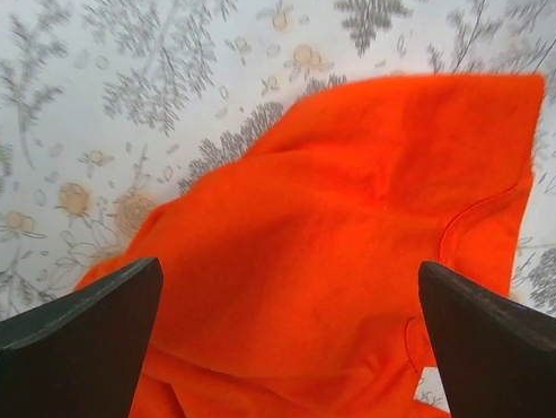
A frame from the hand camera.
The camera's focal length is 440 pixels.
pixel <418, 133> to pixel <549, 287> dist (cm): 15.1
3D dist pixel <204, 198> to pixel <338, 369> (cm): 12.3
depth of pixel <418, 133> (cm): 25.2
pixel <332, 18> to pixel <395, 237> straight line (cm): 13.5
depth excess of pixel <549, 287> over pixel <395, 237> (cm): 4.6
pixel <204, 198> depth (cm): 22.7
